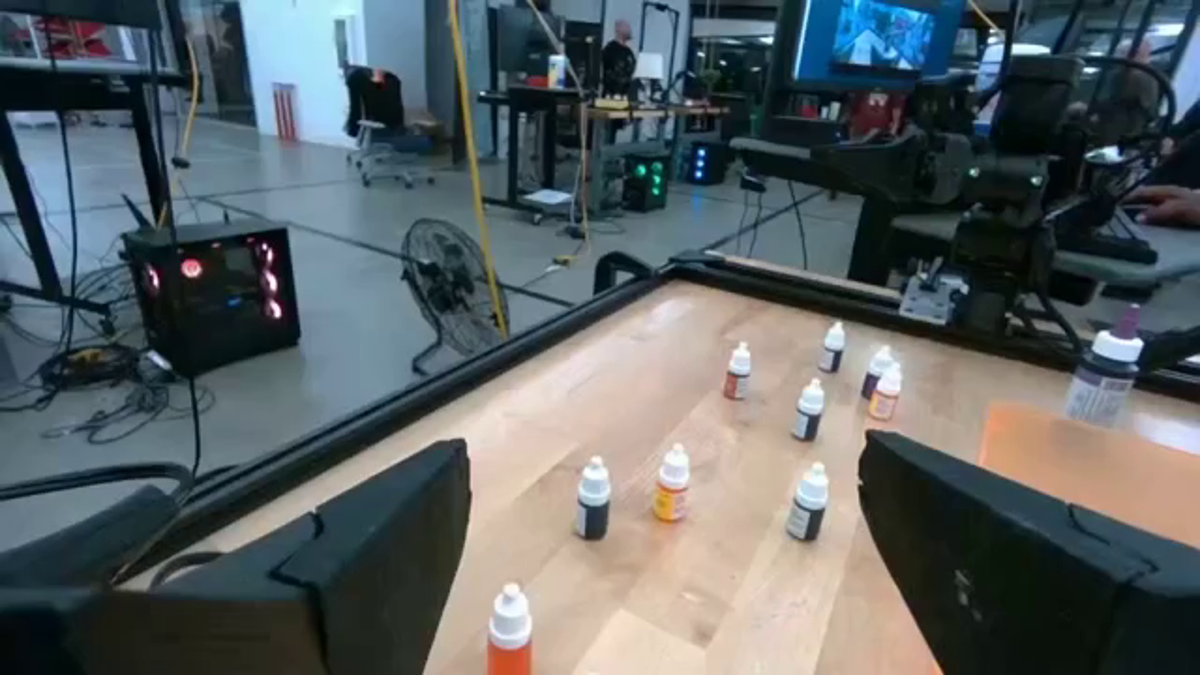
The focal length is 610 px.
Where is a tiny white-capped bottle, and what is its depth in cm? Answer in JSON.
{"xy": [810, 405], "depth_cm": 46.0}
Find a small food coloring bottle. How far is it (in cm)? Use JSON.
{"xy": [672, 475], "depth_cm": 36.1}
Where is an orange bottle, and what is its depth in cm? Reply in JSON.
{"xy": [510, 627], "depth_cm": 25.2}
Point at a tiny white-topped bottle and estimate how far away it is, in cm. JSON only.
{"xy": [835, 338], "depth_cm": 58.8}
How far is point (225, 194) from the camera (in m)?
3.832
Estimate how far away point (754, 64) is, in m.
4.201
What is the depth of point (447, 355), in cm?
222.8
